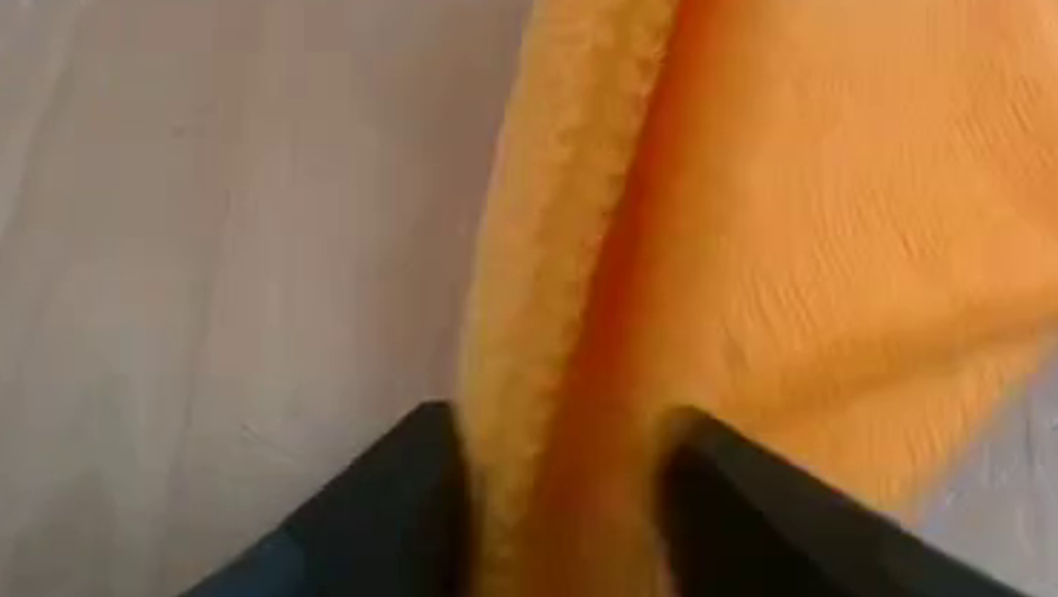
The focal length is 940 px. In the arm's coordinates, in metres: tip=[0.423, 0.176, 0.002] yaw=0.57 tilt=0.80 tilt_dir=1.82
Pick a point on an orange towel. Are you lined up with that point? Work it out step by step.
Orange towel: pixel (961, 73)
Going straight down, the gripper lands at: (586, 455)
Offset right in the picture ~ 0.068 m
Offset up in the picture ~ 0.068 m
Picture right, in the arm's axes = (cos(yaw), sin(yaw)) = (cos(0.57), sin(0.57)) = (0.842, 0.540)
Picture up, in the arm's axes = (-sin(yaw), cos(yaw)) = (-0.540, 0.842)
Move = offset right * picture right + offset up * picture up = 0.068 * (0.842, 0.540) + 0.068 * (-0.540, 0.842) = (0.021, 0.094) m
New position = tip + move = (0.423, 0.176) + (0.021, 0.094) = (0.444, 0.270) m
Distance to move = sqrt(0.021**2 + 0.094**2) = 0.096 m
Lined up (within 0.02 m)? 0.096 >= 0.02, so no
